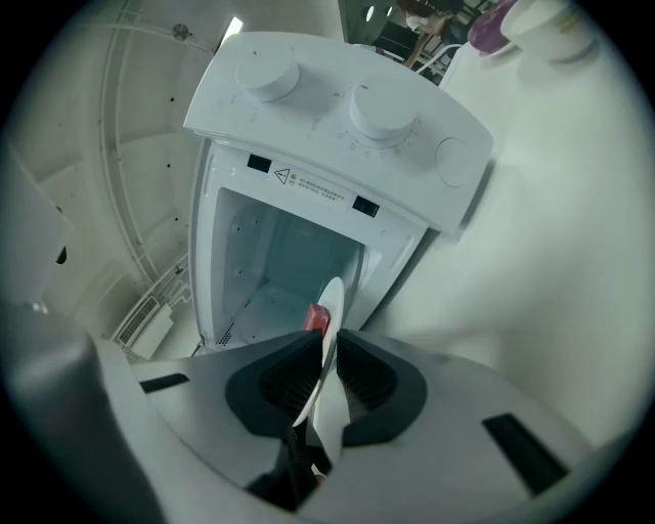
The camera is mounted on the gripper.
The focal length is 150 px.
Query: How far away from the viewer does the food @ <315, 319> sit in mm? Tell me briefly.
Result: Close to 142 millimeters.
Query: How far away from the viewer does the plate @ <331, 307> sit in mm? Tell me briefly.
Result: Close to 145 millimeters.
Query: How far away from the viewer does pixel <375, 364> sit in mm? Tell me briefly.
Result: Close to 69 millimeters.
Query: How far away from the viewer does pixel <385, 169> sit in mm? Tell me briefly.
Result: Close to 92 millimeters.
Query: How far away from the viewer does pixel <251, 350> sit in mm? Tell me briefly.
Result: Close to 68 millimeters.
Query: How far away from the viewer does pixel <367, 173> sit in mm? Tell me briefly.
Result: Close to 96 millimeters.
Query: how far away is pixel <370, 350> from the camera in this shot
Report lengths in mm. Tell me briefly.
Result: About 75 millimeters.
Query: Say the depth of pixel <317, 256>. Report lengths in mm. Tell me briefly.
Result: 428 millimeters from the camera.
